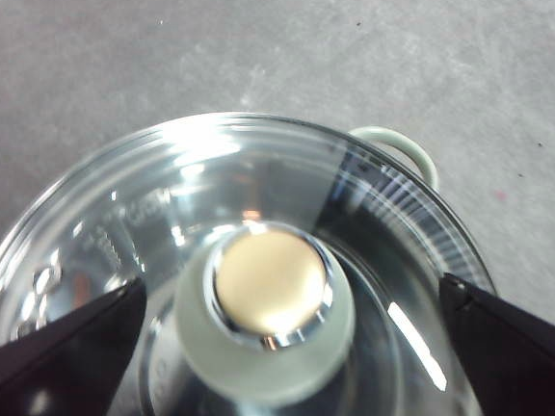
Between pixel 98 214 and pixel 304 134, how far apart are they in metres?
0.123

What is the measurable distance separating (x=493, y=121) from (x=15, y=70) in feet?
1.611

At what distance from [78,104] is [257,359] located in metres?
0.357

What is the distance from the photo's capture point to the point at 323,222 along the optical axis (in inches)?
11.07

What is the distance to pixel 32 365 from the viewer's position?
0.278 ft

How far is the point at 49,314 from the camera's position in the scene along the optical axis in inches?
8.35

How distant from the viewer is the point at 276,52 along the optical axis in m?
0.485

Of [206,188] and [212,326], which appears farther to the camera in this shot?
[206,188]

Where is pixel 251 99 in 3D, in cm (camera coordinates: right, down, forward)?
(-2.7, -11.1, 44.8)

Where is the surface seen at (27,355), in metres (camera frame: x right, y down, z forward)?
(-0.048, 0.029, 0.087)

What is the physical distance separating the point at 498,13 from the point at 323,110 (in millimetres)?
300

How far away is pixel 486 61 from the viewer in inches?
20.00

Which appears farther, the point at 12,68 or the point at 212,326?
the point at 12,68

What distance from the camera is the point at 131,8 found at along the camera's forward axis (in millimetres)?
498

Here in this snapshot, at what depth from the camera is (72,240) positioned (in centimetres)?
22.2

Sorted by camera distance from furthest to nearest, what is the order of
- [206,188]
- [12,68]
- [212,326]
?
[12,68] > [206,188] > [212,326]

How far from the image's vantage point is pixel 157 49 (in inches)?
18.50

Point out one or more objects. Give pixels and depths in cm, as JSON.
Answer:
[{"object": "knob", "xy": [267, 319], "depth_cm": 14.8}, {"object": "lid", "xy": [267, 211], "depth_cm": 28.4}]
